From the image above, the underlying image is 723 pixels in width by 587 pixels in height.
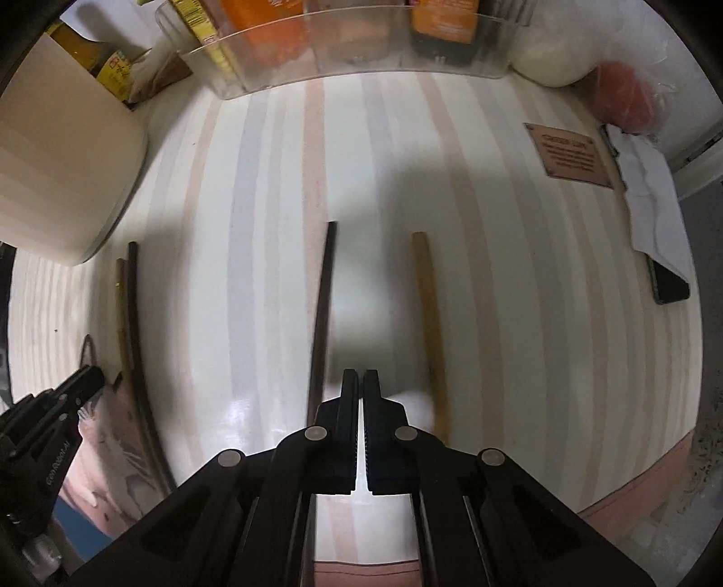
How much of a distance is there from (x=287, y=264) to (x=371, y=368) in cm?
7.2

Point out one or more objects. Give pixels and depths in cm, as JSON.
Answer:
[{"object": "dark chopstick", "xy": [322, 325], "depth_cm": 14.4}, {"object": "light wooden chopstick", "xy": [429, 325], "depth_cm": 14.0}]

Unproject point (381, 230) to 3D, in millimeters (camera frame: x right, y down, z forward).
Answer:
(12, -41, 148)

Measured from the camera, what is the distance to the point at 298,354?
14.3 centimetres

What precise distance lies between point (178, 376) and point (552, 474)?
248 millimetres

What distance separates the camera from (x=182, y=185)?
0.537 ft

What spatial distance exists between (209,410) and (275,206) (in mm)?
129

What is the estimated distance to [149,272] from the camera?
15.6 centimetres

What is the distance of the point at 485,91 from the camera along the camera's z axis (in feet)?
0.525

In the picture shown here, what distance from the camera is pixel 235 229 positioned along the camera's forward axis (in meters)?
0.155

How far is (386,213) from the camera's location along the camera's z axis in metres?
0.150

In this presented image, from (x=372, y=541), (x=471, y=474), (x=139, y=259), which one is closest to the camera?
(x=471, y=474)

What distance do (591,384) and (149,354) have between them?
29.2 centimetres

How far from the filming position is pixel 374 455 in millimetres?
72

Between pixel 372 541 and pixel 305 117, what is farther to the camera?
pixel 305 117

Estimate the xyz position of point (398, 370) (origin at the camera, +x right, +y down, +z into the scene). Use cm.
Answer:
(2.0, 3.3, 13.8)

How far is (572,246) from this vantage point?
0.459 ft

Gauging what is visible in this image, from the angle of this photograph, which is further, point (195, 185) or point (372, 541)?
point (195, 185)
